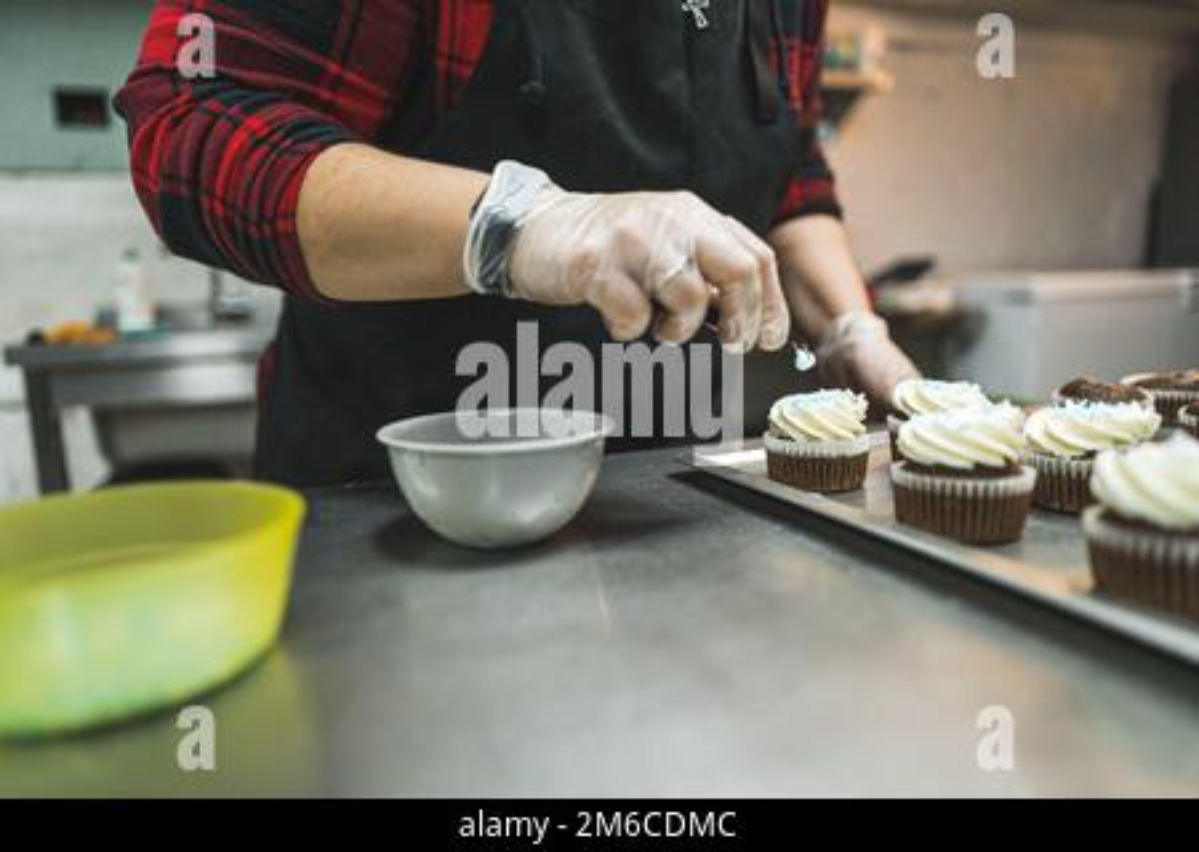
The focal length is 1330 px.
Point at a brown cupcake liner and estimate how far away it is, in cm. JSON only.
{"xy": [963, 504], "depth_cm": 65.2}
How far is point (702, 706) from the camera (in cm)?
49.8
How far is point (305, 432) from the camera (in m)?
0.85
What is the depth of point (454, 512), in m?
0.62
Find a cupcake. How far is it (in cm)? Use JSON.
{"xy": [965, 475], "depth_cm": 66.8}
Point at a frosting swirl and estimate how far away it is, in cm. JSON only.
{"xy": [1088, 427], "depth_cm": 73.8}
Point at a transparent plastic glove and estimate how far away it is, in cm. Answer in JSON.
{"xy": [648, 267], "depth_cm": 61.8}
